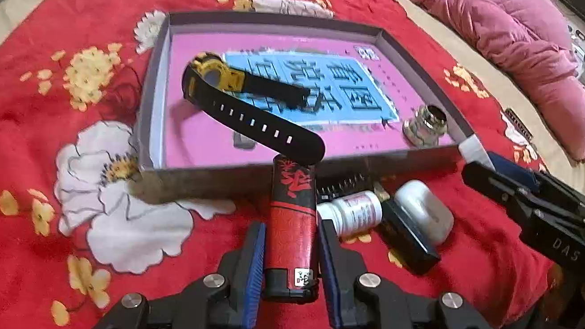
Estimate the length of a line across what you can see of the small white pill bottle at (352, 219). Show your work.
True span ≈ 2.8 cm
Endpoints: (345, 196), (357, 235)
Span in the image = √((357 - 345)² + (235 - 196)²) = 41 px
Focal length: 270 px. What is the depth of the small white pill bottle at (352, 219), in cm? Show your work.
Distance = focal length × true span / span in the image = 270 × 2.8 / 41 = 18.4 cm
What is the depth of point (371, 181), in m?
0.20
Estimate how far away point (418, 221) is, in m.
0.19
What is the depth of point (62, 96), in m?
0.19
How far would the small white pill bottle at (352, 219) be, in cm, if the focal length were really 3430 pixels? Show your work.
Distance = focal length × true span / span in the image = 3430 × 2.8 / 41 = 234.2 cm
